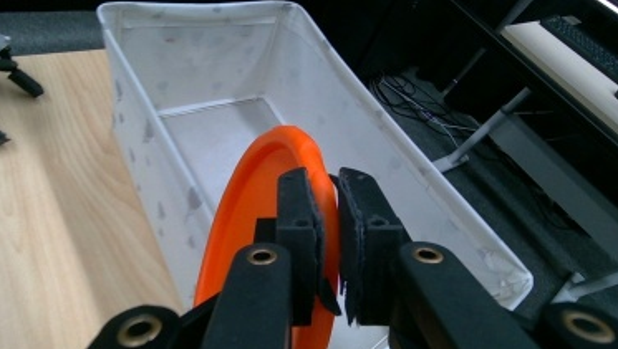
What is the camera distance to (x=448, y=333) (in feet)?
0.179

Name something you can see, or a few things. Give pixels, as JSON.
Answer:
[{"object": "plate", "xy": [264, 205]}]

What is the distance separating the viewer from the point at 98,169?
470 mm

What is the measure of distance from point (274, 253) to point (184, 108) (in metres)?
0.549

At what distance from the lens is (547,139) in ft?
5.402

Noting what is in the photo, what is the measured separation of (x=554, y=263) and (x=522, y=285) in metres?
1.615

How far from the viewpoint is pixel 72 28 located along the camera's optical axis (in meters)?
1.360

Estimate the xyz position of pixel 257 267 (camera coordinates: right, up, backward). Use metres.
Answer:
(-0.010, -0.018, -0.069)

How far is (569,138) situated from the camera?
1591 mm

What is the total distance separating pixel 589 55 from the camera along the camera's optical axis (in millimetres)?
1198

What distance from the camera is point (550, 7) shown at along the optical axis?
5.296ft

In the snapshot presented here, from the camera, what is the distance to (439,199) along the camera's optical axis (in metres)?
0.435

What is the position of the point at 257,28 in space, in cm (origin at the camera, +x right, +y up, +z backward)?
(-7.6, 21.7, -52.9)

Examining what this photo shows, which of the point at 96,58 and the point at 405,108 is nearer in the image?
the point at 96,58

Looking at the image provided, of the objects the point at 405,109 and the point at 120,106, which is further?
the point at 405,109

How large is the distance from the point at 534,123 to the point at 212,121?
62.51 inches

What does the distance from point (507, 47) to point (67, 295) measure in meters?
1.119

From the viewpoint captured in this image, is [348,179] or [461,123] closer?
[348,179]
